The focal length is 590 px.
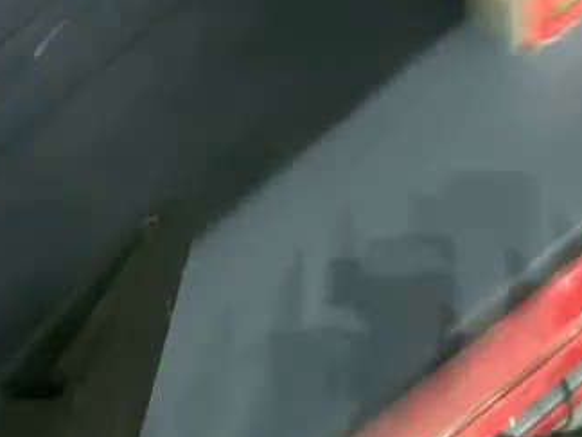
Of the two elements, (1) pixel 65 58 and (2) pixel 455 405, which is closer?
(2) pixel 455 405

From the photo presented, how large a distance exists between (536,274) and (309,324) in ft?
0.39

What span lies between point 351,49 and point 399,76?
3.9 cm

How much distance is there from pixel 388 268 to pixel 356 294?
0.071ft

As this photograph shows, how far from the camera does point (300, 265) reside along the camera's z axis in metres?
0.33

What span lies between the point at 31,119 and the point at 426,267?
286mm

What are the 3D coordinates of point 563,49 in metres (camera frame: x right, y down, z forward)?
(0.146, -0.091, 0.305)

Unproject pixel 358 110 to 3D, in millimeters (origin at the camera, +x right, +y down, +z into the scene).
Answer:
(40, -62, 347)

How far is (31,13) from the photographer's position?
14.85 inches

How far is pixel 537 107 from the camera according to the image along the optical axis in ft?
0.98

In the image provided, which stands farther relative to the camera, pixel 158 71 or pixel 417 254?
pixel 158 71

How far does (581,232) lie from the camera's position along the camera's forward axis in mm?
268

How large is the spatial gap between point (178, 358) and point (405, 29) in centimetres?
23.1

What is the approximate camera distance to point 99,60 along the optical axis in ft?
1.37

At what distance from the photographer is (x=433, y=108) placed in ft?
1.07

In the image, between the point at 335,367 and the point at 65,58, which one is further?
the point at 65,58

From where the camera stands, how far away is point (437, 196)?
12.10 inches

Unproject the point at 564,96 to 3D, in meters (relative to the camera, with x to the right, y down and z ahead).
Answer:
(0.143, -0.064, 0.295)

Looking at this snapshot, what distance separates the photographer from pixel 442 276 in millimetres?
291

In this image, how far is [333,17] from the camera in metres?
0.38

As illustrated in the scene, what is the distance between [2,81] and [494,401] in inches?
13.63
